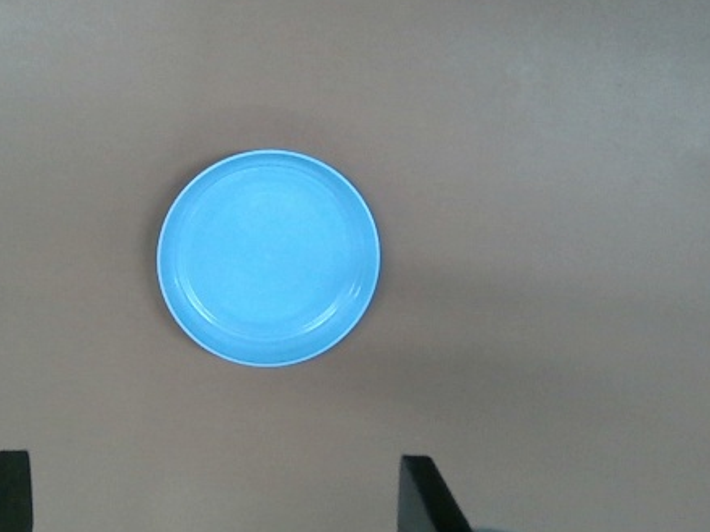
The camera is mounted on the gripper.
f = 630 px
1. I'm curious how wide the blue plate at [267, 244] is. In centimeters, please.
19.6 centimeters
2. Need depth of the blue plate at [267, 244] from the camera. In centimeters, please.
56.8 centimeters
